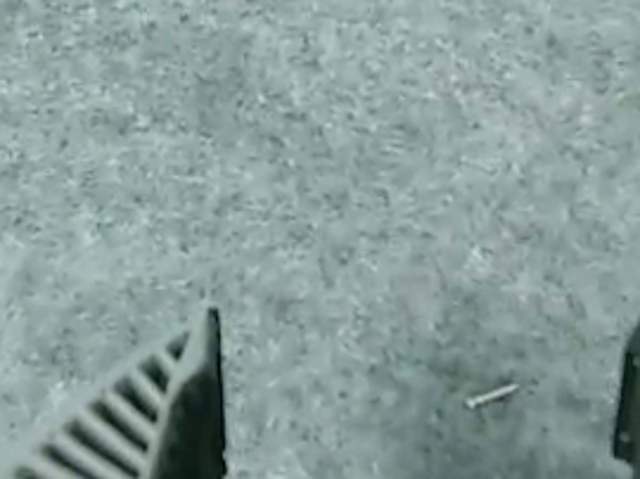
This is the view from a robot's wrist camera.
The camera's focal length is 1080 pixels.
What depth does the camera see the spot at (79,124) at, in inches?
6.7 in

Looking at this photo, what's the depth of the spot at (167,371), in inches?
4.5 in

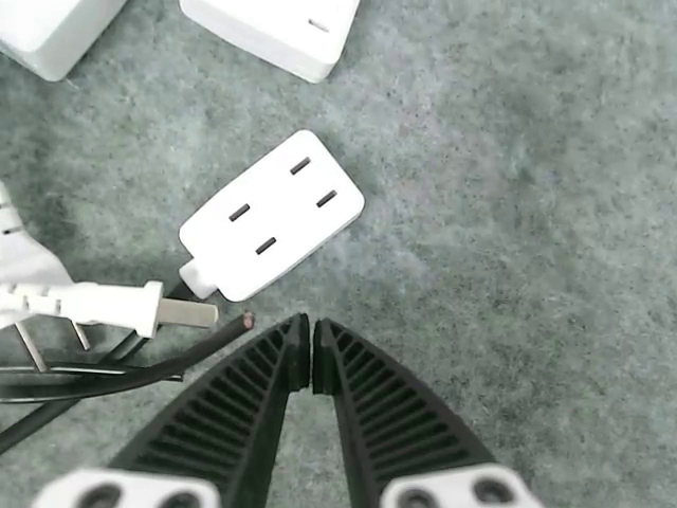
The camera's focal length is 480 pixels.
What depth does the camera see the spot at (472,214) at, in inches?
6.5 in

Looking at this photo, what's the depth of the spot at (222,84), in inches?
6.2 in

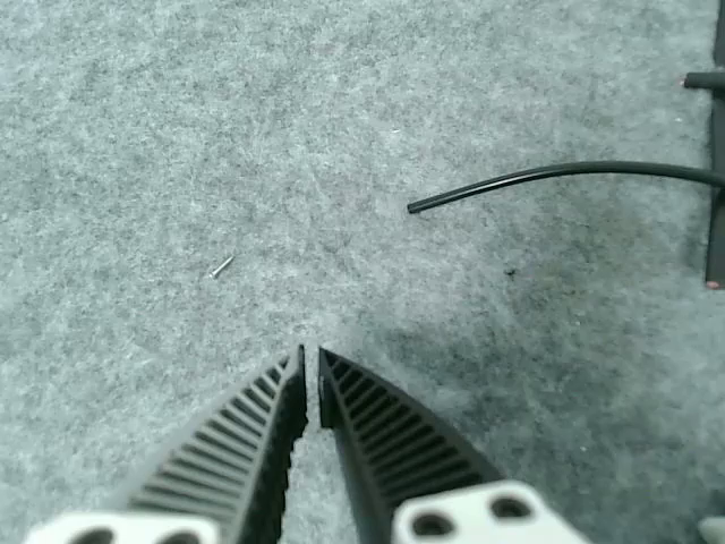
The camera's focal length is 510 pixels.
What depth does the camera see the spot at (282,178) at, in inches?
6.8 in

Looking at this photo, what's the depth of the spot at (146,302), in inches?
6.7 in

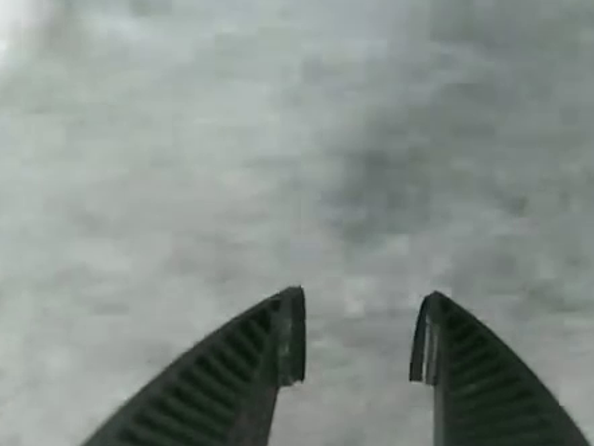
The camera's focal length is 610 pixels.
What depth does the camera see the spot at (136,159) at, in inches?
5.3 in

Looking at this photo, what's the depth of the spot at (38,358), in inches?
7.0 in

